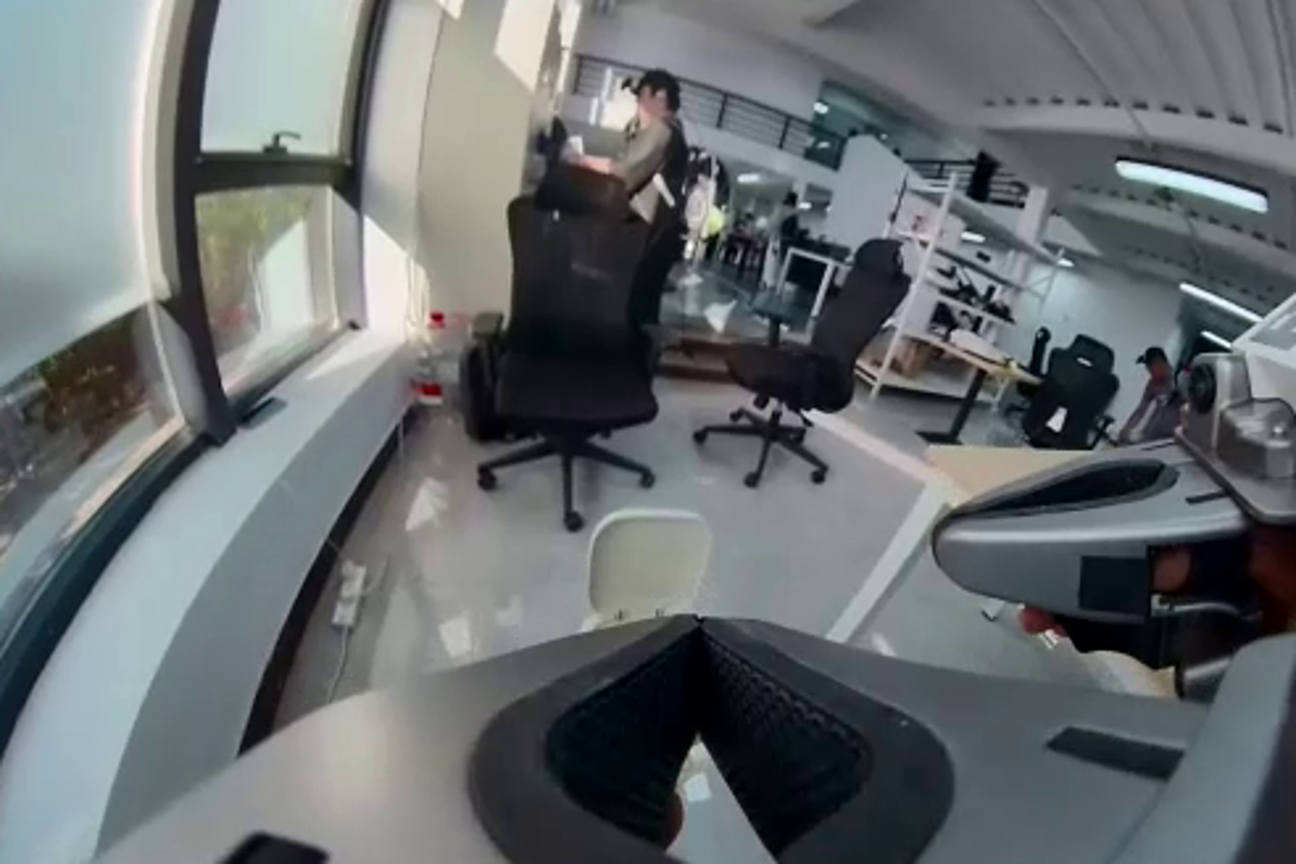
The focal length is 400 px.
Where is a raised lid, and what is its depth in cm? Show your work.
Pixel: (644, 562)
Edges: (589, 569), (707, 565)
Span in the image = √((707 - 589)² + (569 - 565)²) = 118 px
True span ≈ 18.5 cm
Depth = focal length × true span / span in the image = 400 × 18.5 / 118 = 62.7 cm
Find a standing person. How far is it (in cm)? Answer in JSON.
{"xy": [651, 151], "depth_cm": 151.6}
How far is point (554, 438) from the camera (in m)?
1.40
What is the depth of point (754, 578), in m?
1.22
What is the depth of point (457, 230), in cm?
129.9
